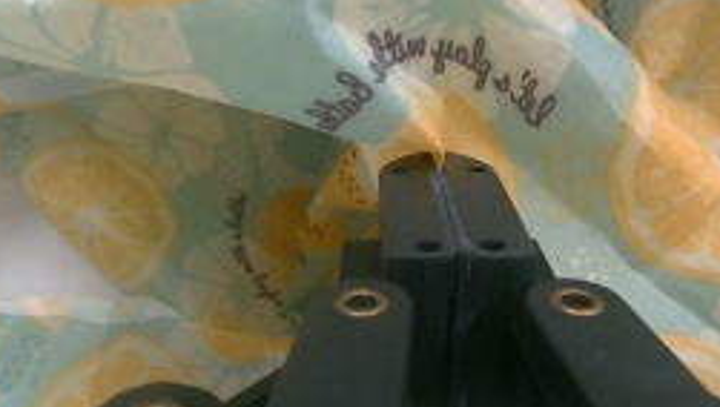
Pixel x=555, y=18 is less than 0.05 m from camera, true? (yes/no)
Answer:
no
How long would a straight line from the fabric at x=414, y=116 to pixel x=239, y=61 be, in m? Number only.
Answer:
0.031
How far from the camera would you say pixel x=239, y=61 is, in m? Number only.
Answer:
0.106
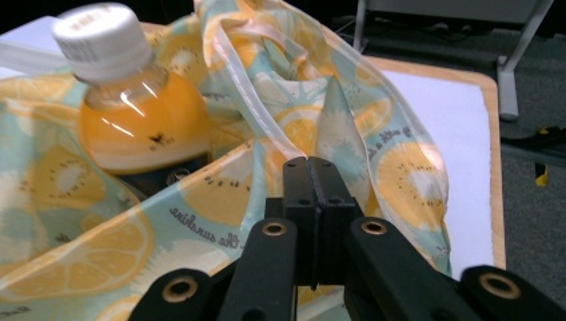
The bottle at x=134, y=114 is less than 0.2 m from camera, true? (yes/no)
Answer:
yes
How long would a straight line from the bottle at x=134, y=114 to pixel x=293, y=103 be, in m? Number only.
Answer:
0.086
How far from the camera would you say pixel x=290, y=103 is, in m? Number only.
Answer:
0.172
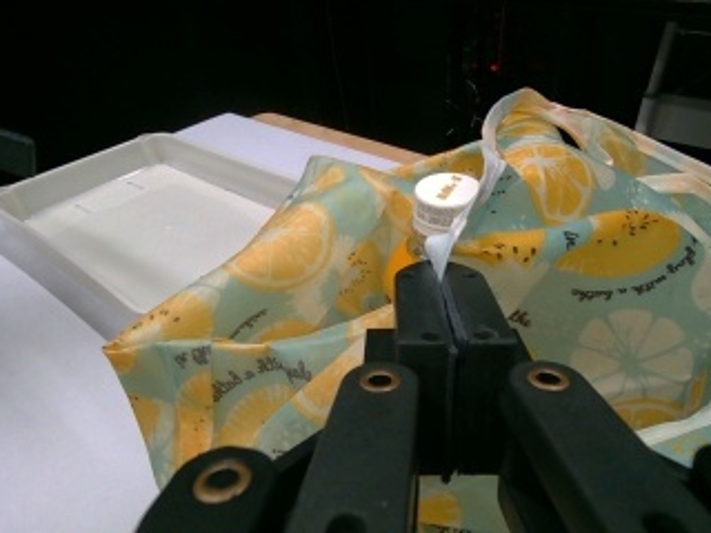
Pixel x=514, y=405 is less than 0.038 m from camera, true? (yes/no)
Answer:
no
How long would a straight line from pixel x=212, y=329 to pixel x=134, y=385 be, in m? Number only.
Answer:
0.026
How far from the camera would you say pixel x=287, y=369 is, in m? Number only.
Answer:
0.133
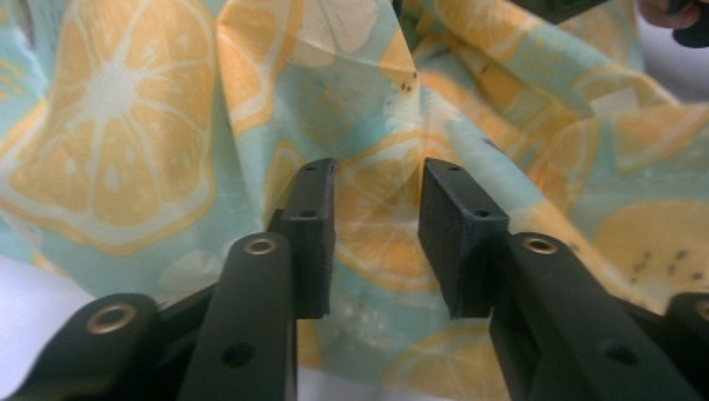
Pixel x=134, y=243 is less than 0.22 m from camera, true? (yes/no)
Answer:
yes
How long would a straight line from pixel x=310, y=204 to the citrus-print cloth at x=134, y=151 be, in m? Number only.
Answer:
0.064
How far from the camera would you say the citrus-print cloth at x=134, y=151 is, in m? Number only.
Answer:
0.111
